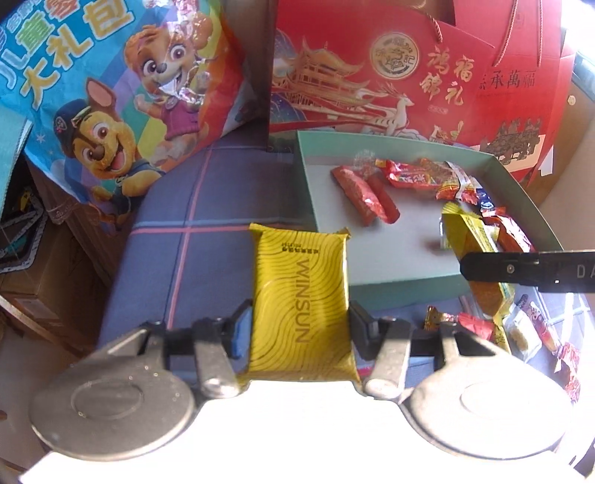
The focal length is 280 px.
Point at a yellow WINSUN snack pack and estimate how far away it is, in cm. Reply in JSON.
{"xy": [300, 319], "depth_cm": 14.0}
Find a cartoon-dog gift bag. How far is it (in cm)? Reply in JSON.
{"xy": [122, 88], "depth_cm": 26.0}
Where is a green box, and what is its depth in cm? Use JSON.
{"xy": [397, 264], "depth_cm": 29.5}
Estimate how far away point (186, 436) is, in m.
0.042
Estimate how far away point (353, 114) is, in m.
0.368
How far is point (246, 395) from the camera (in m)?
0.057
